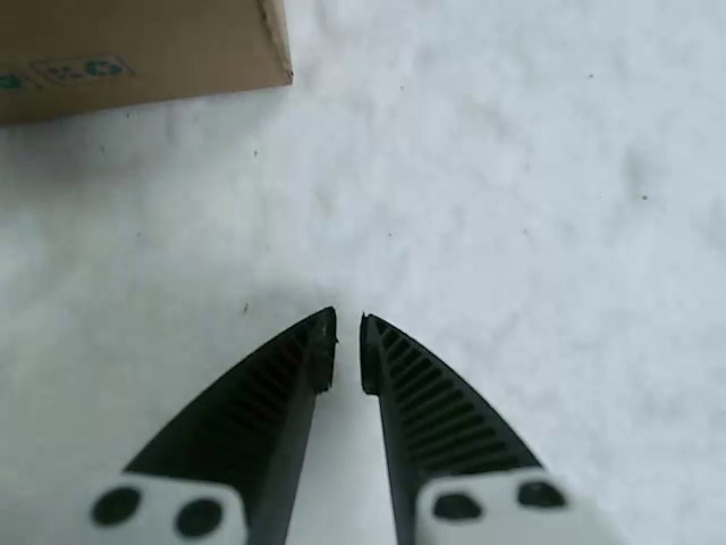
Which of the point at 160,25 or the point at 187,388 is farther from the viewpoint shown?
the point at 187,388

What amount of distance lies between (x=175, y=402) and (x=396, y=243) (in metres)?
0.071

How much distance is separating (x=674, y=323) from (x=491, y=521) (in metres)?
0.093

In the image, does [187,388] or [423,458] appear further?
[187,388]

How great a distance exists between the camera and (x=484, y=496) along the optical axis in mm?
76

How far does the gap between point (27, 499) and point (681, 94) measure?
0.669 ft

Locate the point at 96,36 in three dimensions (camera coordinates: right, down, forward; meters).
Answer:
(-0.055, -0.047, 0.102)

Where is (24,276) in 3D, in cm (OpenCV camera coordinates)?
(-9.2, 0.1, 13.5)

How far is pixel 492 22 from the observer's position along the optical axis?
0.461 ft

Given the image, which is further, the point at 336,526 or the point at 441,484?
the point at 336,526

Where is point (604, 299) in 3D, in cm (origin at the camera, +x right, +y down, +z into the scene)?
(6.1, 0.7, 13.7)

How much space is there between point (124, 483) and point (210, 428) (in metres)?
0.017

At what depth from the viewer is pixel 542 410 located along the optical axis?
0.135m

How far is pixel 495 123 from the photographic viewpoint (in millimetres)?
139

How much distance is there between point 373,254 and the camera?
0.137 meters

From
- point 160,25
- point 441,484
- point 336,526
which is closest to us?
point 441,484

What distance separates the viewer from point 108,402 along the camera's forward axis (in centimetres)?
13.4

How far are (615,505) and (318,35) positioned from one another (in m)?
0.148

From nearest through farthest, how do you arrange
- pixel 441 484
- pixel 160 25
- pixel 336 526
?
pixel 441 484, pixel 160 25, pixel 336 526

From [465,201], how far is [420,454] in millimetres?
73

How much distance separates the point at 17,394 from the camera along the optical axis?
0.437ft

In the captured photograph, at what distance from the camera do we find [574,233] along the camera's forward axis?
0.138 meters

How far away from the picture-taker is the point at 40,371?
0.134 m
